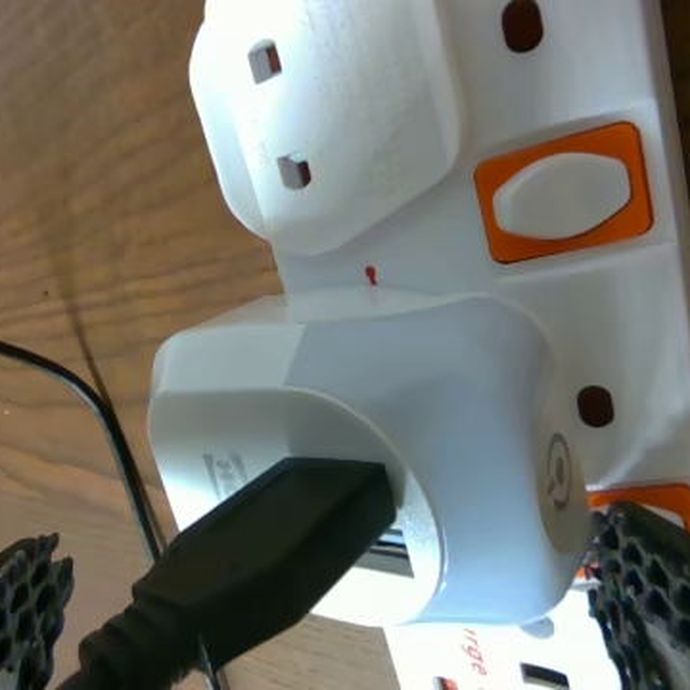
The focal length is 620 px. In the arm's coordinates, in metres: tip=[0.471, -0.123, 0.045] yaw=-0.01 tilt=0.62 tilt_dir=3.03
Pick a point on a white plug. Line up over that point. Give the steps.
White plug: pixel (322, 83)
Where the gripper would land: (453, 422)
Error right in the picture ≈ -0.016 m
Error up in the picture ≈ 0.069 m
Picture right, in the arm's axes = (cos(yaw), sin(yaw)) = (cos(-0.01), sin(-0.01)) = (1.000, -0.010)
Picture up, in the arm's axes = (-sin(yaw), cos(yaw)) = (0.010, 1.000)
Move = error right × picture right + error up × picture up = -0.016 × (1.000, -0.010) + 0.069 × (0.010, 1.000) = (-0.015, 0.069) m
Goal = tip + move = (0.471, -0.123) + (-0.015, 0.069) = (0.456, -0.054) m
Distance to move = √((-0.015)² + 0.069²) = 0.071 m
Lined up already (within 0.02 m)? 0.071 ≥ 0.02, so no
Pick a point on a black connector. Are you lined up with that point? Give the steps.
Black connector: pixel (252, 566)
Where the gripper would land: (453, 422)
Error right in the picture ≈ 0.013 m (measured parallel to the ground, though from here the point appears left of the landing spot)
Error up in the picture ≈ 0.025 m (measured parallel to the ground, though from here the point appears below the landing spot)
Picture right, in the arm's axes = (cos(yaw), sin(yaw)) = (cos(-0.01), sin(-0.01)) = (1.000, -0.010)
Picture up, in the arm's axes = (-sin(yaw), cos(yaw)) = (0.010, 1.000)
Move = error right × picture right + error up × picture up = 0.013 × (1.000, -0.010) + 0.025 × (0.010, 1.000) = (0.013, 0.025) m
Goal = tip + move = (0.471, -0.123) + (0.013, 0.025) = (0.484, -0.098) m
Distance to move = √(0.013² + 0.025²) = 0.028 m
Lined up (within 0.02 m)? 0.028 ≥ 0.02, so no
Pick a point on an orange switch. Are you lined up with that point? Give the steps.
Orange switch: pixel (608, 144)
Where the gripper would land: (453, 422)
Error right in the picture ≈ 0.026 m
Error up in the picture ≈ 0.061 m
Picture right, in the arm's axes = (cos(yaw), sin(yaw)) = (cos(-0.01), sin(-0.01)) = (1.000, -0.010)
Picture up, in the arm's axes = (-sin(yaw), cos(yaw)) = (0.010, 1.000)
Move = error right × picture right + error up × picture up = 0.026 × (1.000, -0.010) + 0.061 × (0.010, 1.000) = (0.027, 0.061) m
Goal = tip + move = (0.471, -0.123) + (0.027, 0.061) = (0.498, -0.062) m
Distance to move = √(0.027² + 0.061²) = 0.067 m
Lined up (within 0.02 m)? 0.067 ≥ 0.02, so no
